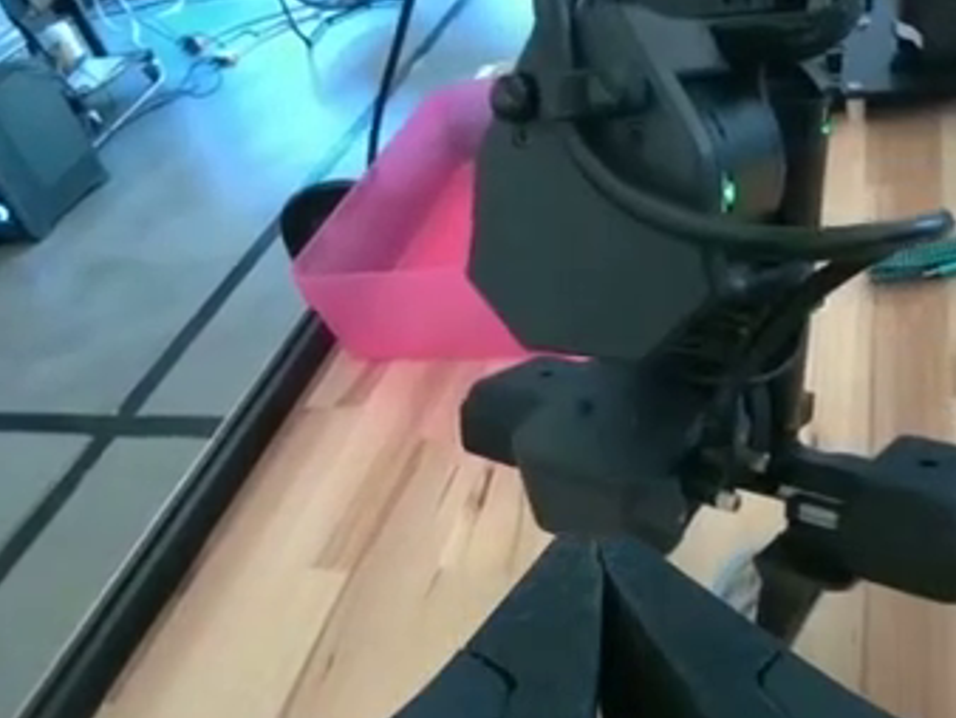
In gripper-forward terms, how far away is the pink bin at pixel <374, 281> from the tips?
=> 16.3 in
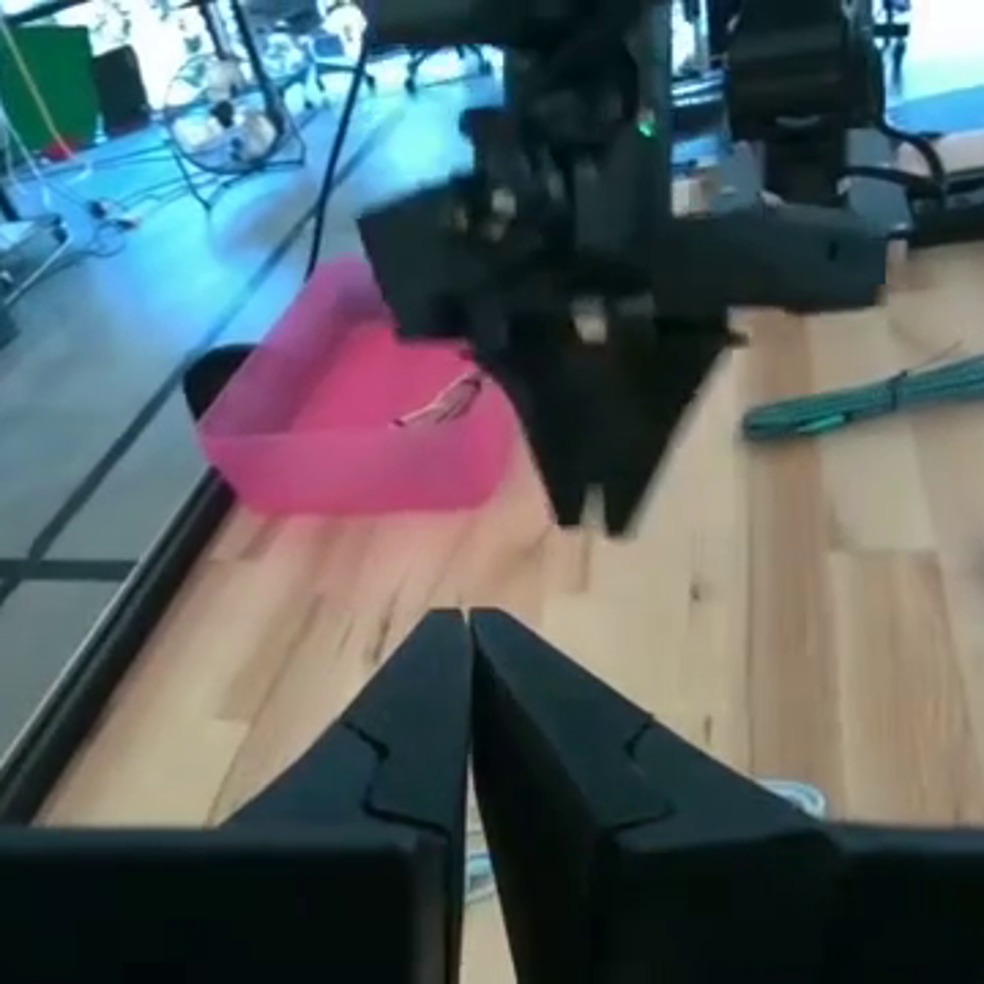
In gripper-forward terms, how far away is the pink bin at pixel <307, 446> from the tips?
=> 15.9 in
